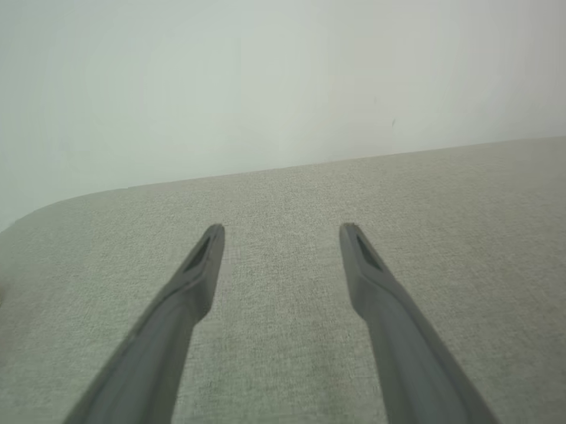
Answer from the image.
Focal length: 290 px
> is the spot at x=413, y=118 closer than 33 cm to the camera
no
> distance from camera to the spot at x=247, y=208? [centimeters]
28.5
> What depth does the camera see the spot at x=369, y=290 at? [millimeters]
81
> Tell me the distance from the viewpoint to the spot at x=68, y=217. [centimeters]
33.6
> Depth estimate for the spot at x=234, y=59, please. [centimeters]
46.4
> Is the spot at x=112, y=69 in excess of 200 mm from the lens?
yes
